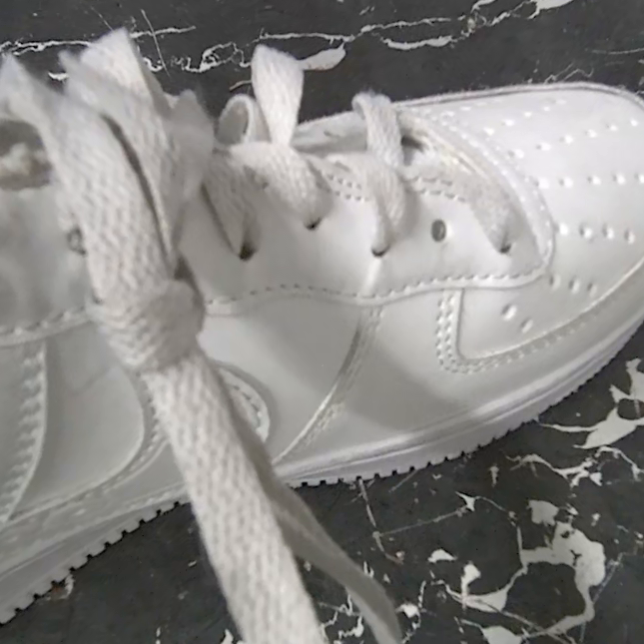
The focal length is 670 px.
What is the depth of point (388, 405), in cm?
14.4
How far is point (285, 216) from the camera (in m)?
0.111
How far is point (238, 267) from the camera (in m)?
0.108
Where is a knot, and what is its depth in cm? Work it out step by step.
Position in the image: (154, 324)
Edges: (108, 342), (203, 311)
Size in pixels = √((203 − 108)² + (342 − 311)²) = 100 px
Physical size ≈ 1.3 cm
Distance from the camera = focal length × physical size ÷ size in pixels = 670 × 1.3 ÷ 100 = 8.7 cm
